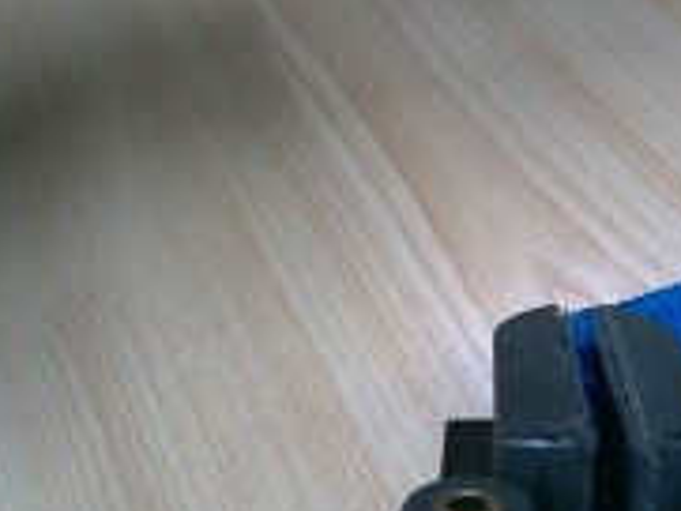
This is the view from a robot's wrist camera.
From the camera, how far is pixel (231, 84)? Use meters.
~0.183 m

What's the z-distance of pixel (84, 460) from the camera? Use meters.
~0.138 m

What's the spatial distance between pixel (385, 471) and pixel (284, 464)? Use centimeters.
~1.6 cm

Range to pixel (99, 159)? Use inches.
~7.0 in

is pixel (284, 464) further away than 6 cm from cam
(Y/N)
Y

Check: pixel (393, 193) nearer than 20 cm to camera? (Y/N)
Y

